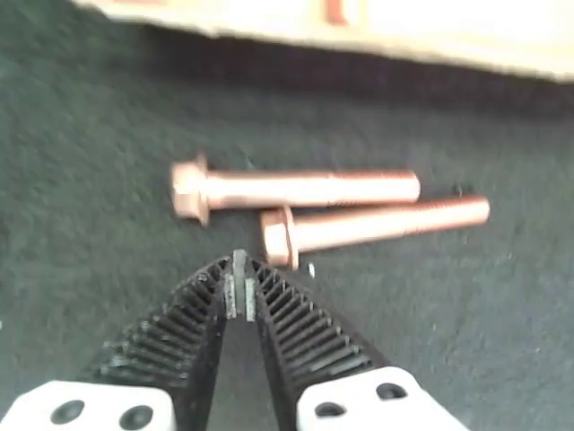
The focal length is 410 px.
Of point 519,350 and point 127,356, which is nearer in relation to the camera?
point 127,356

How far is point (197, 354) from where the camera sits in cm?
9.1

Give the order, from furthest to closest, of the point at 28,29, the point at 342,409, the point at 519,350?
1. the point at 519,350
2. the point at 28,29
3. the point at 342,409

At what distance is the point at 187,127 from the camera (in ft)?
0.357

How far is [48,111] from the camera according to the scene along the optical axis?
0.351ft

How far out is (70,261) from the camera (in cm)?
12.5

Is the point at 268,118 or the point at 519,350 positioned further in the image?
the point at 519,350

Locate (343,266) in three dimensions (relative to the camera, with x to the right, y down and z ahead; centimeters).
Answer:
(2.0, 1.8, 12.7)

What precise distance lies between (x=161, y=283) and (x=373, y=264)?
0.067 meters

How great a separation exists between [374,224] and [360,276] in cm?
2.1

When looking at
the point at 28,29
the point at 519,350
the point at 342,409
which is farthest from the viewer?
the point at 519,350

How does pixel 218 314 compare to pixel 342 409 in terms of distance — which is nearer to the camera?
pixel 342 409

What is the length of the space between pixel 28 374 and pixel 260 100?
0.126m

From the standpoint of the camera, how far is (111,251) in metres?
0.124

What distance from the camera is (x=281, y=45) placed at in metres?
0.100

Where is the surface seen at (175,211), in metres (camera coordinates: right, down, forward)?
(-0.030, 0.000, 0.119)

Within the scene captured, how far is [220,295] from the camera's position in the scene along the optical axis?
11.4cm

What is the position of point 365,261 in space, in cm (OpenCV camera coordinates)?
(2.7, 1.6, 12.7)

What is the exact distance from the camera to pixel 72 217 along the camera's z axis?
11.9cm

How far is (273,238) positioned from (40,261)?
7.2cm

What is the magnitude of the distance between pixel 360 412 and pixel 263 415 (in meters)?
0.094

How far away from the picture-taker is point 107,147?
4.37 inches
